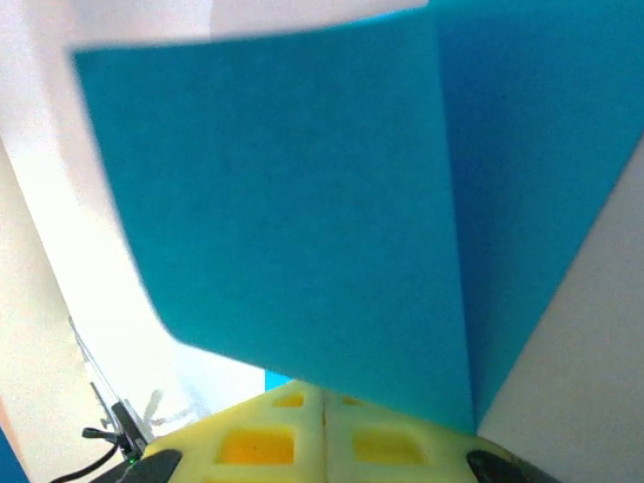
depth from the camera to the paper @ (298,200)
0.061m
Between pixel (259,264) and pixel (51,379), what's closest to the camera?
Pixel (259,264)
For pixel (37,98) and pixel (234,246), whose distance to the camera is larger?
Pixel (37,98)
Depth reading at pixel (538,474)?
0.062m
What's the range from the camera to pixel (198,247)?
0.070m
